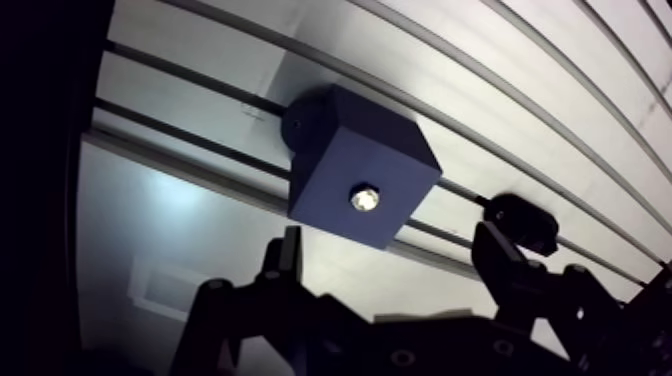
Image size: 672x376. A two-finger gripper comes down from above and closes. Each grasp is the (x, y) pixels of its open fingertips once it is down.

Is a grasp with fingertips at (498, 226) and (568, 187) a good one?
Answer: No

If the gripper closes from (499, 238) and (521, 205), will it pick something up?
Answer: No

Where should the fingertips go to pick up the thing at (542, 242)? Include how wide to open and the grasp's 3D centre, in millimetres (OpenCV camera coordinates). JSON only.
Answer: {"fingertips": [[518, 243], [547, 211]], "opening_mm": 46, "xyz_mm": [210, 36, 339]}

